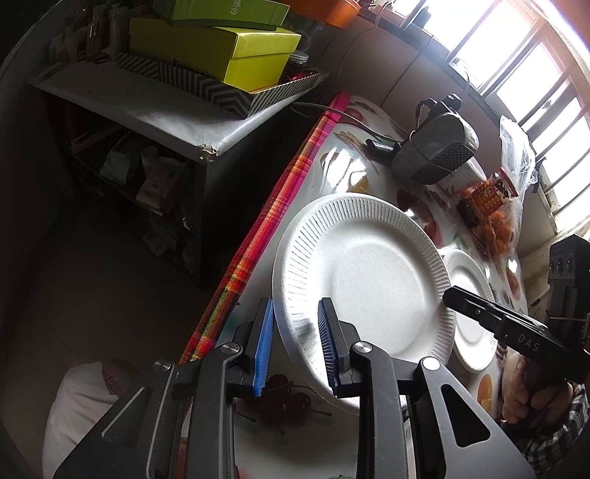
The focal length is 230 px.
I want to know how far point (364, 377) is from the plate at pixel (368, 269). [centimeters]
Approx. 10.9 cm.

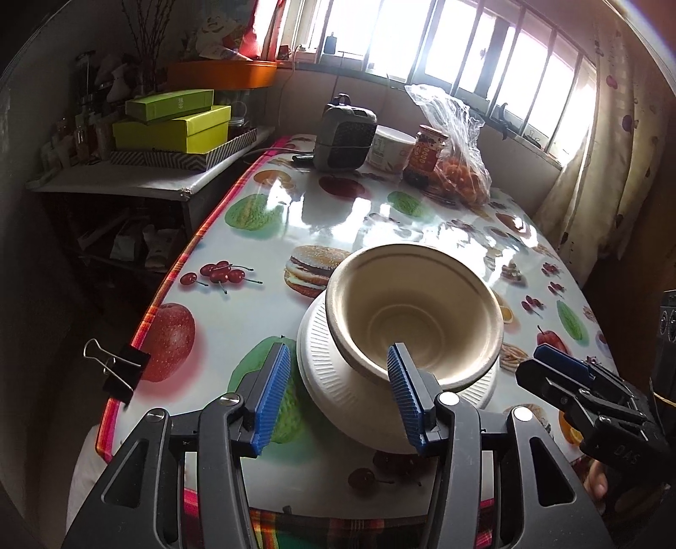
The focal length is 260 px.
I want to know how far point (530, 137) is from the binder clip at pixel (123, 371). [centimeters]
Approx. 116.6 cm.

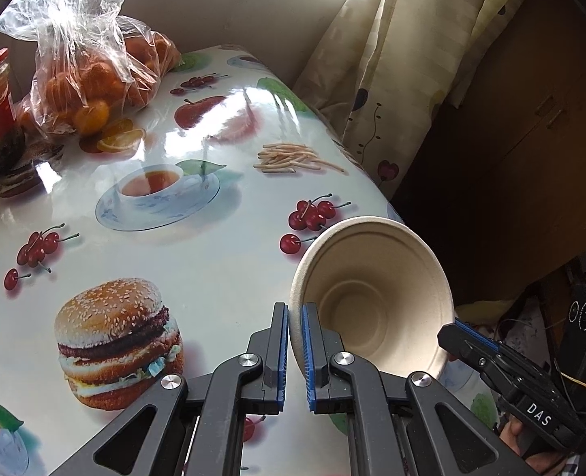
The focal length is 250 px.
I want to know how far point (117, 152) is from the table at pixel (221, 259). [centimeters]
Approx. 15.3 cm.

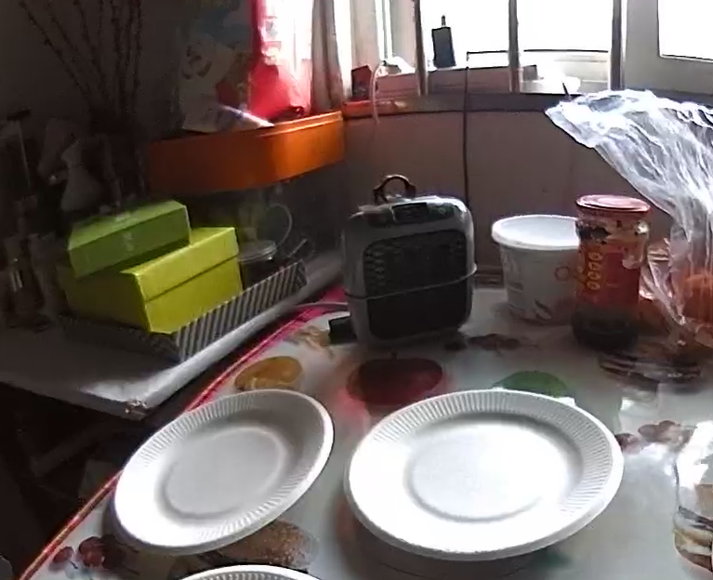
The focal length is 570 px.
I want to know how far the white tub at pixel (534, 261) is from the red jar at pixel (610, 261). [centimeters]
Approx. 8.4 cm.

